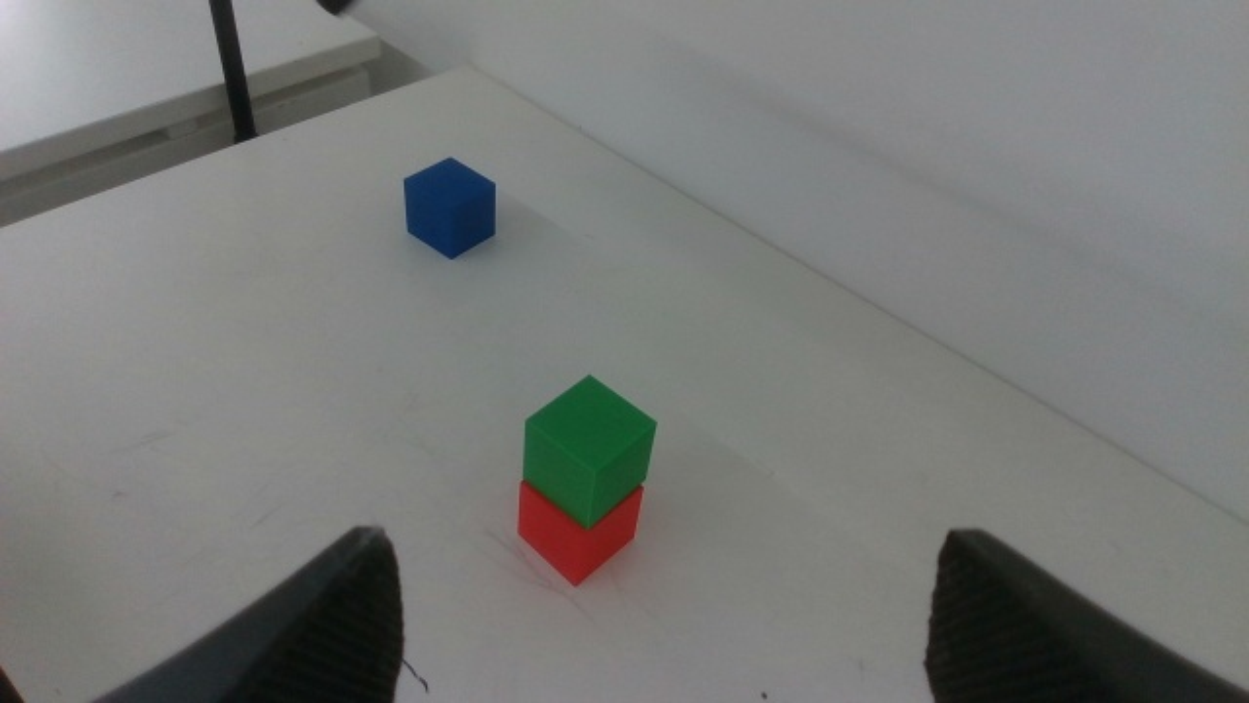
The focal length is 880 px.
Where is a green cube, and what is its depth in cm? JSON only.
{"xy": [588, 432], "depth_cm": 46.0}
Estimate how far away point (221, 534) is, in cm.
51.3
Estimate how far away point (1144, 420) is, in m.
0.629
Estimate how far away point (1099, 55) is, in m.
0.535
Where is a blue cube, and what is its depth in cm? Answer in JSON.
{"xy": [449, 192], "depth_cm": 67.4}
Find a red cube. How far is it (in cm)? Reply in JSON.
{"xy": [574, 545], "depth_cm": 49.5}
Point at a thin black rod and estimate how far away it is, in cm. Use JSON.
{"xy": [223, 32], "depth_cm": 75.5}
